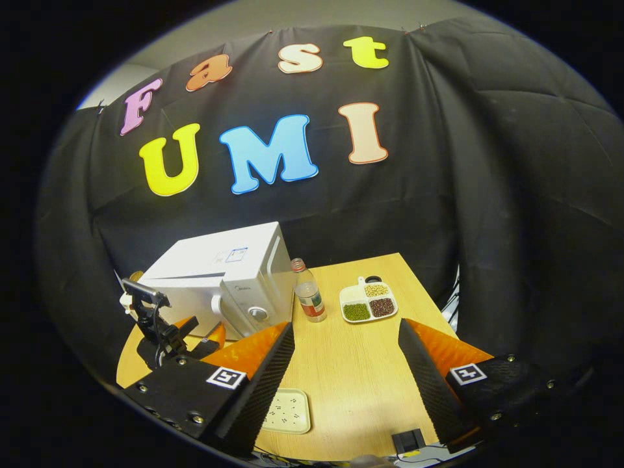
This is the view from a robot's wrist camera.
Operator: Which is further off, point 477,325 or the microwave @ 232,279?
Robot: Point 477,325 is more distant.
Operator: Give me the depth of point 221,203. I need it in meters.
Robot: Roughly 0.792 meters from the viewpoint.
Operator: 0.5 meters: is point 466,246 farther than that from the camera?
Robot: Yep
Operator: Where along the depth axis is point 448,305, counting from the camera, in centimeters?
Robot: The depth is 90.3 centimeters.
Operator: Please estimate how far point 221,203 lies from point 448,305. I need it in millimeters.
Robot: It's about 1257 millimeters.
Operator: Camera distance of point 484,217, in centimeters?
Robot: I'd say 54.4 centimeters.
